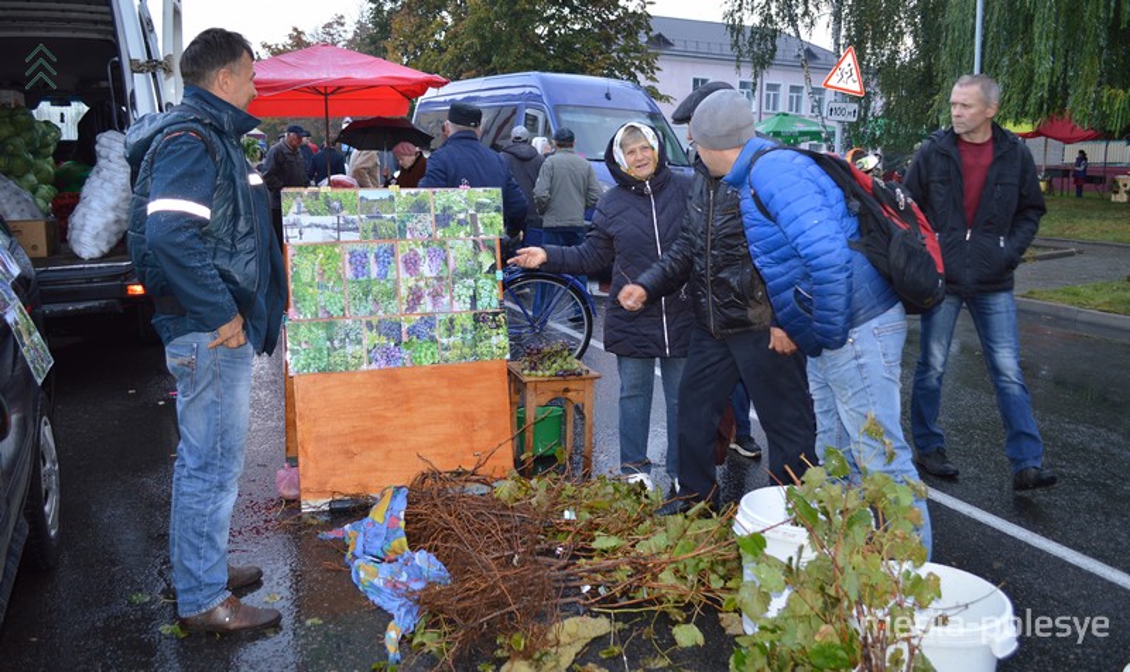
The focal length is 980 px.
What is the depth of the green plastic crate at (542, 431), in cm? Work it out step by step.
Edge pixels: (539, 406), (539, 456)
Physical size ≈ 29.0 cm
Size in pixels = 456 − 406 = 50 px
Distance from the camera = focal length × physical size / size in pixels = 980 × 29.0 / 50 = 568.4 cm
